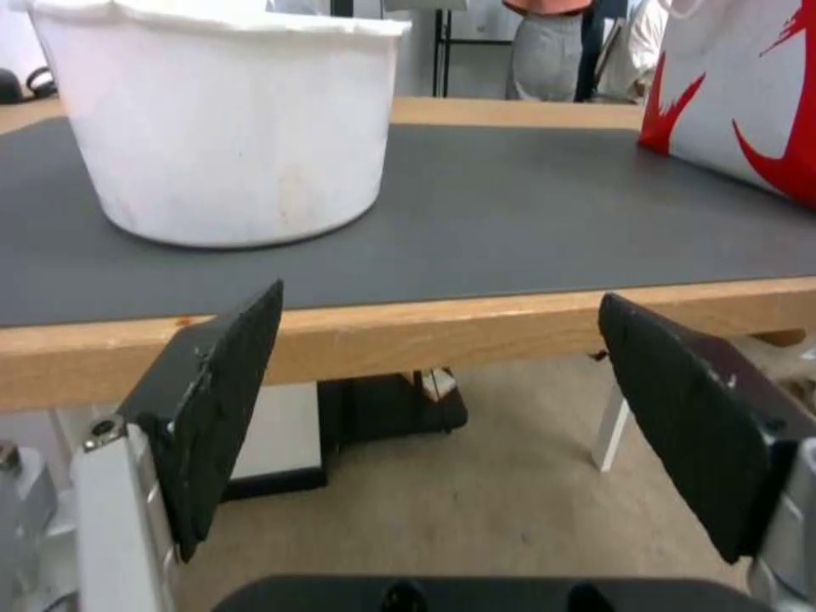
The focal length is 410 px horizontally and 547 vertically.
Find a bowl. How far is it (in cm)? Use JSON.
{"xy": [222, 118], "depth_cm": 21.0}
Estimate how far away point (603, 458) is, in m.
1.184
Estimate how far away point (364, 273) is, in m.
0.243
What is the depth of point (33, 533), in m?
0.071
